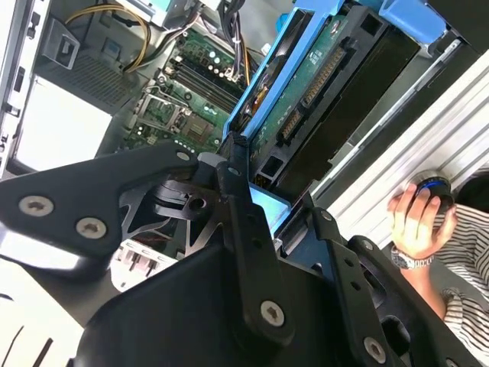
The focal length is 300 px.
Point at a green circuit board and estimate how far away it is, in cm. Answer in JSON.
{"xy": [296, 88], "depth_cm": 12.7}
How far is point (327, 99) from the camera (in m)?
0.113
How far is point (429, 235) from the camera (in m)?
0.520
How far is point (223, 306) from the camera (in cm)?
6.8
